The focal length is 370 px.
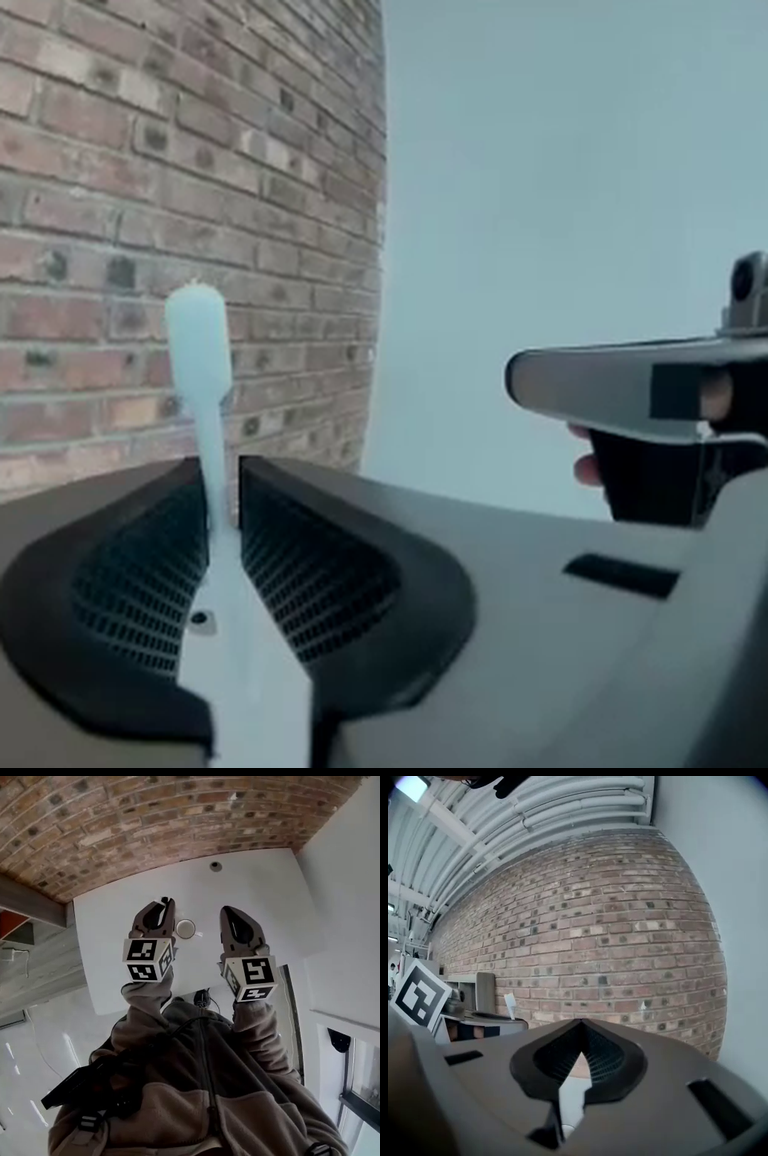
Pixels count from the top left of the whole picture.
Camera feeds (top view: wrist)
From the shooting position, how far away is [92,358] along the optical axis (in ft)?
1.074

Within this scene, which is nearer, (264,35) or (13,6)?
(13,6)

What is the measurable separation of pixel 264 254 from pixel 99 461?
39.5 cm

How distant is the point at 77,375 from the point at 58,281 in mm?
110

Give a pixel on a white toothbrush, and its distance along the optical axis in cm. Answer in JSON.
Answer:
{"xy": [205, 395], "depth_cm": 9.0}

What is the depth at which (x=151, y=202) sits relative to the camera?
1.131ft

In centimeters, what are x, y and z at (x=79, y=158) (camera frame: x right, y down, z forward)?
(-30.3, -23.1, 24.8)

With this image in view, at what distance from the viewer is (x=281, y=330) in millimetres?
629

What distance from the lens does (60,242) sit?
0.847 ft

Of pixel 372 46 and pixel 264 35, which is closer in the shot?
pixel 264 35

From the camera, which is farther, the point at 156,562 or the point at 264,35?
the point at 264,35

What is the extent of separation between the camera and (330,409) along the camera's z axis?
841 millimetres

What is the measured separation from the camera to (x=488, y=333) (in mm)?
908

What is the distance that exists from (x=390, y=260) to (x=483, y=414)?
1.425 ft

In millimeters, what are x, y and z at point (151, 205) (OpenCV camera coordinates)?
(-266, -210, 346)

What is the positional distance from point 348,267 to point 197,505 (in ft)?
2.478

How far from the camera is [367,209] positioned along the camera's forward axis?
0.837 meters

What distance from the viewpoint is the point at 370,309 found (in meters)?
0.921
